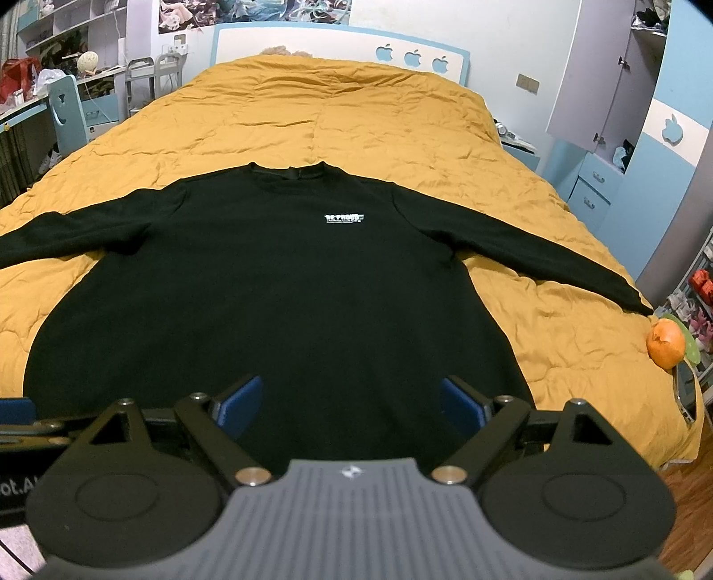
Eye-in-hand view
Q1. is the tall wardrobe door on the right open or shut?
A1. open

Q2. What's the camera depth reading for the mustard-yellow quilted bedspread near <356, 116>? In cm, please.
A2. 123

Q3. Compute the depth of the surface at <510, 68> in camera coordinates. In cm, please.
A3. 161

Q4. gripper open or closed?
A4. The gripper looks open, with its jaws spread wide apart.

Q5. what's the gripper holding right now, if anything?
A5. It isn't holding anything that can be seen.

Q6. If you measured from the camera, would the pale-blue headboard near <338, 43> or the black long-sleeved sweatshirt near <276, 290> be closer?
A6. black long-sleeved sweatshirt

